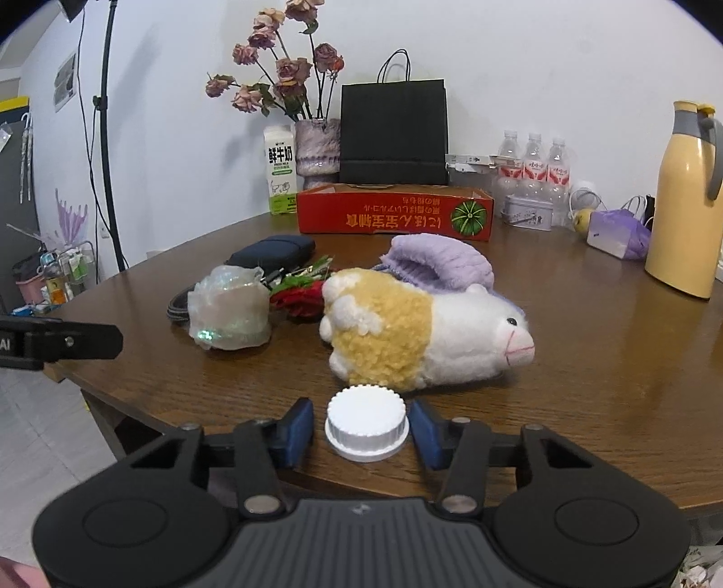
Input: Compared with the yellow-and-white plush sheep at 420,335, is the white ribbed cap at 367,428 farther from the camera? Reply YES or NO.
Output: NO.
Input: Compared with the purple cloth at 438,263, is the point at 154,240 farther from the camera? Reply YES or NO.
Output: YES.
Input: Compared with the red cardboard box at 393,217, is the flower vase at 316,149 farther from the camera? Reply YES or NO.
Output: YES.
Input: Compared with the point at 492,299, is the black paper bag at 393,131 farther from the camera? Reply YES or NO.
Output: YES.
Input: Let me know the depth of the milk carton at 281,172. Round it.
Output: Looks like 30 inches.
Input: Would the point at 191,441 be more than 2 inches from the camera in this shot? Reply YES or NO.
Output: YES.
